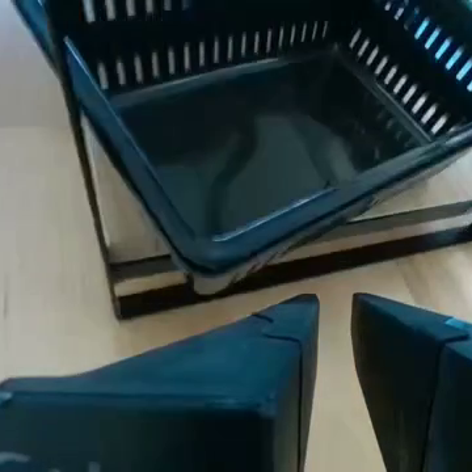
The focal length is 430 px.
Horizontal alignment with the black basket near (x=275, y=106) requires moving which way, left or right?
Left, I think.
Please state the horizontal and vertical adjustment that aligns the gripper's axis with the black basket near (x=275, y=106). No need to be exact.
It's 2 cm left and 4 cm up.
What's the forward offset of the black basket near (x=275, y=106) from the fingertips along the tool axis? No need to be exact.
21 cm along the approach axis.
